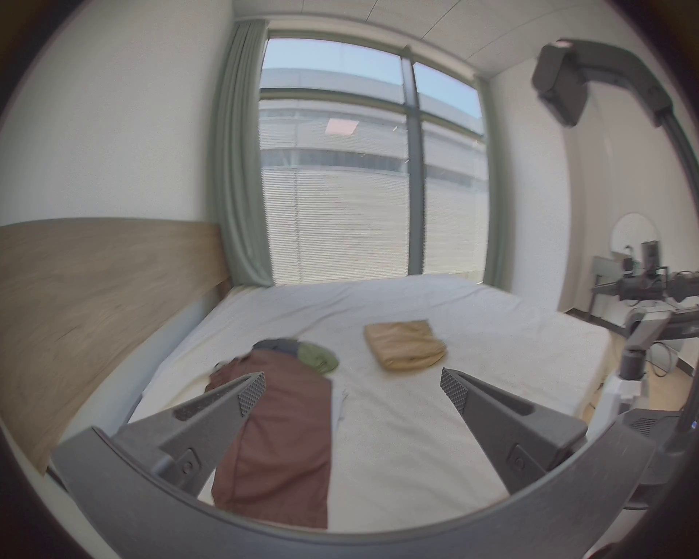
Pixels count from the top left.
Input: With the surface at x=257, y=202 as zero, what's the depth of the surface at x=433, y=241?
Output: 54 cm.
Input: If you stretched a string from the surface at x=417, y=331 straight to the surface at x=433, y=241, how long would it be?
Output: 134 cm.
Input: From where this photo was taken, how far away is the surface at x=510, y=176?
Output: 147 cm.
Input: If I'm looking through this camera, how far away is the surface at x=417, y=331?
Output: 64 cm.
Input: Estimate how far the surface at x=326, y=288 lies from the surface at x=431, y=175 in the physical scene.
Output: 144 cm.
